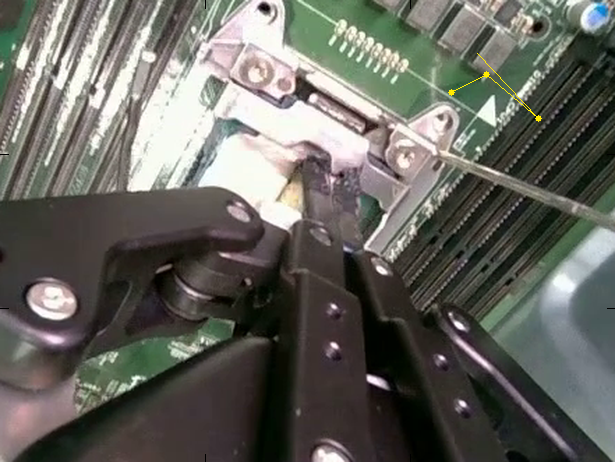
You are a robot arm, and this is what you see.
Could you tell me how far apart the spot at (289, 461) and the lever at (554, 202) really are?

7.9 cm

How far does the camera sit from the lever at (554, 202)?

11.3 cm

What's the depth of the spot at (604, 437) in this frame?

14.5 cm

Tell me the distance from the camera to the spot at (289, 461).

6.0 cm

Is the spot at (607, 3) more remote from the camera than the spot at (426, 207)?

no

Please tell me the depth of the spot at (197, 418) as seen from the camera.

6.8 cm

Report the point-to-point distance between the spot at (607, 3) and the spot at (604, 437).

10.9 cm

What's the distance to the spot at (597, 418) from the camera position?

14.9 cm

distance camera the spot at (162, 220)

9.6 cm

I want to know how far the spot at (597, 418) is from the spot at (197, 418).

12.4 cm

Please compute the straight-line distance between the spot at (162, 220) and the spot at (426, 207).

9.4 cm

